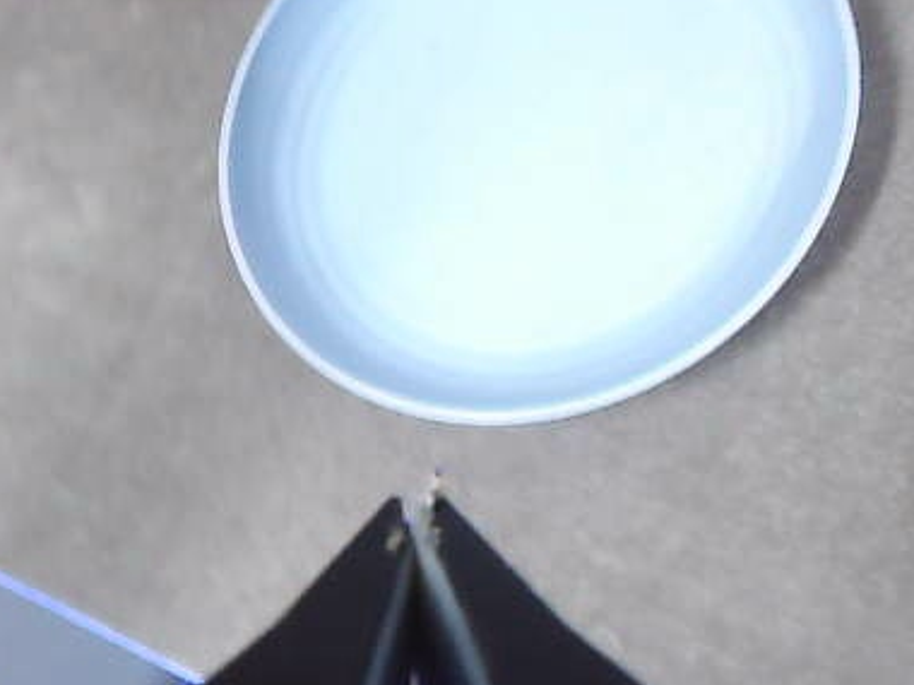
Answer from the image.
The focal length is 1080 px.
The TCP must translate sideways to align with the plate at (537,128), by 3.9 cm to the right.
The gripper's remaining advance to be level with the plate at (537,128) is 24.8 cm.
